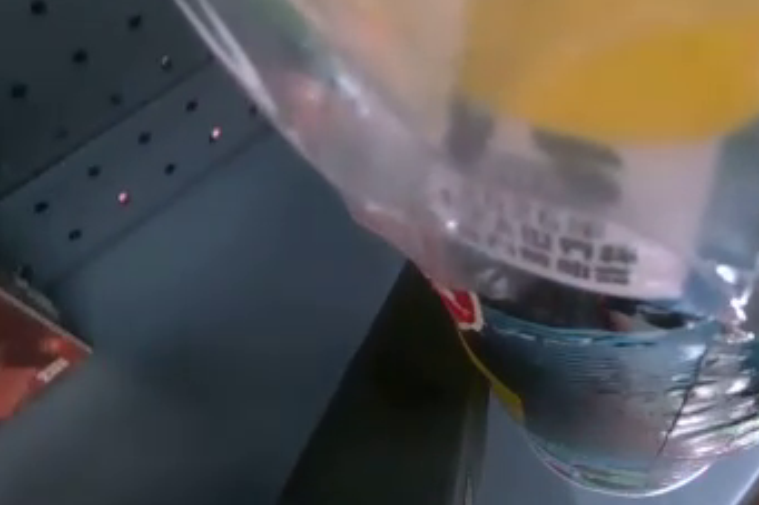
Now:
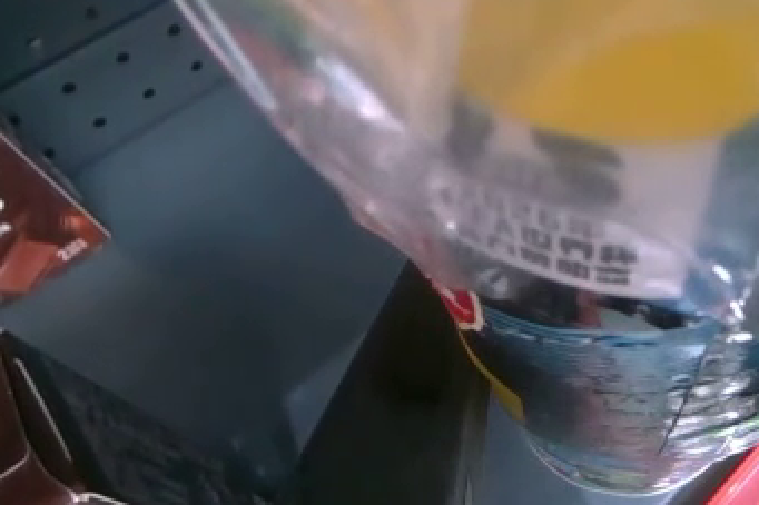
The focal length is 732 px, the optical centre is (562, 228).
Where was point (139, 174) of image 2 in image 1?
[116, 285]
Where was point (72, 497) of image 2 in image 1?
out of view
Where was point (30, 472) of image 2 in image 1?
out of view
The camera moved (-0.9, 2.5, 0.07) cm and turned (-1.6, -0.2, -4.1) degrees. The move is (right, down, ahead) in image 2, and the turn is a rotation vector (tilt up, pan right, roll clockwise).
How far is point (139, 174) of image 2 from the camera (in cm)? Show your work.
In image 1: (116, 285)
Lens distortion: small
With the camera's turn undone = (116, 285) rotated by (1.6, 0.2, 4.1) degrees = (118, 233)
Disparity in y = 233 - 174 = 59 px
Pixels from centre = 233 - 228 = 5 px
Depth = (focal length · move down - pixels from centre · move ahead) / disparity = (732 · 2.5 - 5 · 0.07) / 59 = (1830 - 0.35) / 59 = 1829.65 / 59 = 31.0 cm
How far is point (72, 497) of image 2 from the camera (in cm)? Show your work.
In image 1: out of view, so can't triangulate
Depth ≈ 11.3 cm
